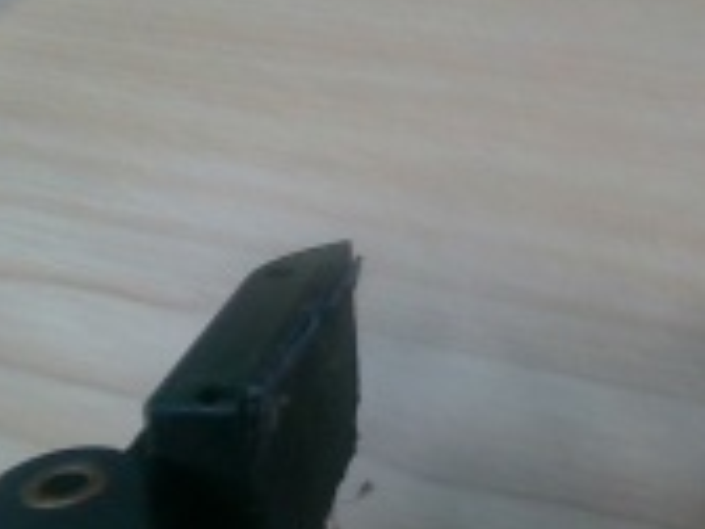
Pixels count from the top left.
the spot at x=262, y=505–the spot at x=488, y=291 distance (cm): 7
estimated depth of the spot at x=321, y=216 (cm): 15
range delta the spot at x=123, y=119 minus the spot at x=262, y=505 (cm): 10
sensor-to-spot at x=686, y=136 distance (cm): 15
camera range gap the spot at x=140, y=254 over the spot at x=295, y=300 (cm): 6
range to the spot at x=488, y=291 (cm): 14
